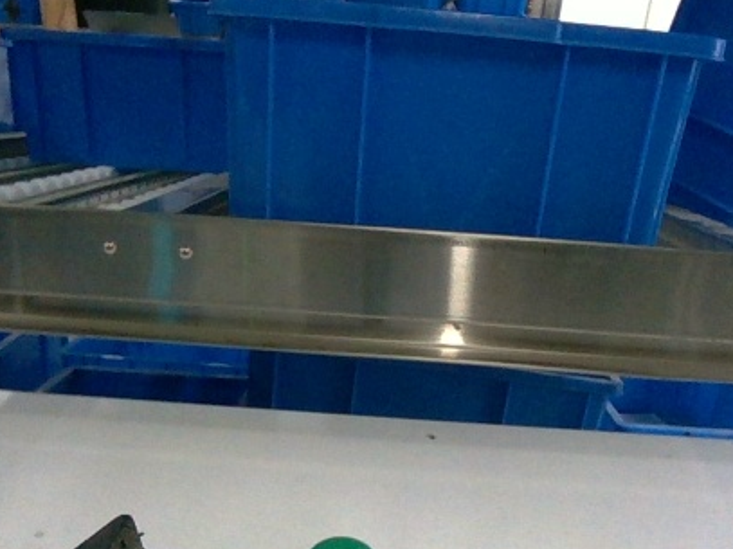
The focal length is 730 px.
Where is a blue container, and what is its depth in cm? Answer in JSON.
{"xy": [379, 116], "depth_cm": 50.7}
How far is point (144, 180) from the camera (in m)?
0.953
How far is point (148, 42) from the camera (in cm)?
92.2
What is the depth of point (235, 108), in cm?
51.5
